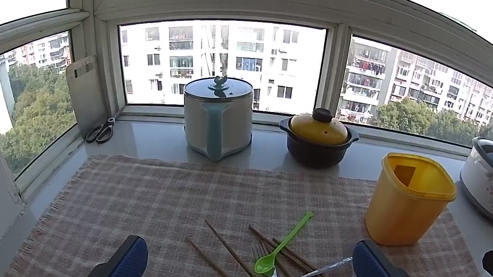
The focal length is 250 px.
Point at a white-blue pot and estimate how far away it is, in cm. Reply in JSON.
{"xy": [218, 116], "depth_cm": 49.6}
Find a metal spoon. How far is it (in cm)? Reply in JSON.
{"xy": [311, 273], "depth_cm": 34.3}
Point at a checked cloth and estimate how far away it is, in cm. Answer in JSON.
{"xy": [150, 205], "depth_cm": 45.1}
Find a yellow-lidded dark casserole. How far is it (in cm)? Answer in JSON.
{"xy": [319, 140], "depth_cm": 53.2}
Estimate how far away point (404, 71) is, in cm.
61.6
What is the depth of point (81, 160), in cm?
55.0
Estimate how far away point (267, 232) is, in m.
0.419
